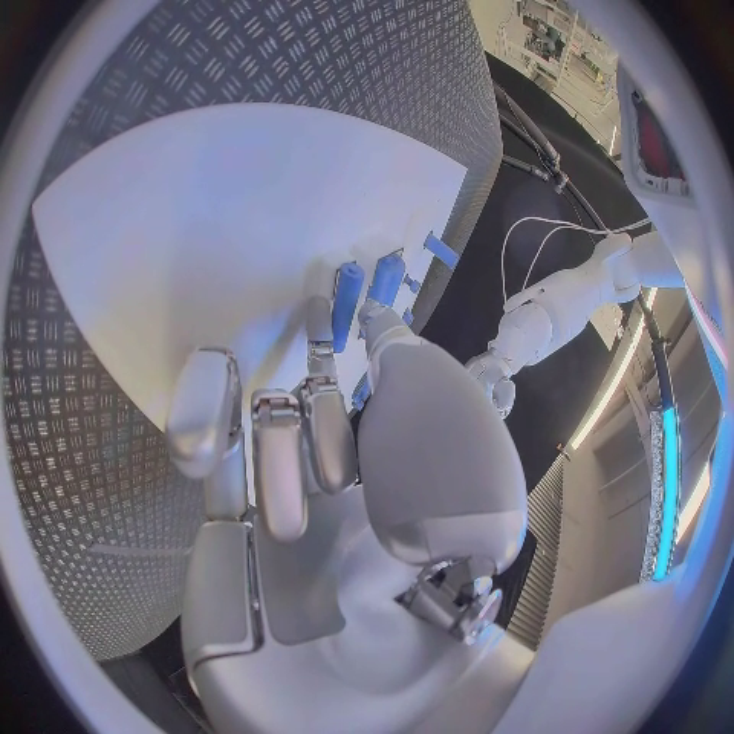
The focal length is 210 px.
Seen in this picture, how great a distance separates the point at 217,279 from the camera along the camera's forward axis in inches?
2.73

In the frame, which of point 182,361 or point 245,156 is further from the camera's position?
point 182,361

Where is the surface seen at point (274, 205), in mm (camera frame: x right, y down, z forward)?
(-36, -54, 73)

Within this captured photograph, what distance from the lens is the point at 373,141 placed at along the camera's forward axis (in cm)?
9.0

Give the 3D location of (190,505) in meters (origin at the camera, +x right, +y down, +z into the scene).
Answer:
(-0.144, 0.095, 0.126)

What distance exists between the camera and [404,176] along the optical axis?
5.11 inches

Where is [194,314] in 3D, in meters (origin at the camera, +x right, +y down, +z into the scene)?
(-0.067, -0.017, 0.068)

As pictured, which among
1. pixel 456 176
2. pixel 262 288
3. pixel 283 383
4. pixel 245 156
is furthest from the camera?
pixel 456 176

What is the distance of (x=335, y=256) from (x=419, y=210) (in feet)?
0.384

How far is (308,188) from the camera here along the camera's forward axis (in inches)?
3.16

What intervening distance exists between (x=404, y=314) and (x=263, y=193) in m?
0.286

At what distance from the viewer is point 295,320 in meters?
0.127

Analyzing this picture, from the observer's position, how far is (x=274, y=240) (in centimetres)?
8.3

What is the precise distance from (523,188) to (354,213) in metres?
0.745

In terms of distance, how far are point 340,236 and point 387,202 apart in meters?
0.049

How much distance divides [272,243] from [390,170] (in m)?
0.092

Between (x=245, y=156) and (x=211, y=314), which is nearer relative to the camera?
(x=245, y=156)

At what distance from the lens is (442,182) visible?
0.614 feet

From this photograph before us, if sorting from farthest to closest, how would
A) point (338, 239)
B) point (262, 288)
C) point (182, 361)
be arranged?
point (338, 239)
point (262, 288)
point (182, 361)

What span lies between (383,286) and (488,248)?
2.341 ft

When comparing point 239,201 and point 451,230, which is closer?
point 239,201

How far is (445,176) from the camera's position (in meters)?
0.184

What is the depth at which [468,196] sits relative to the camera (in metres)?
0.311
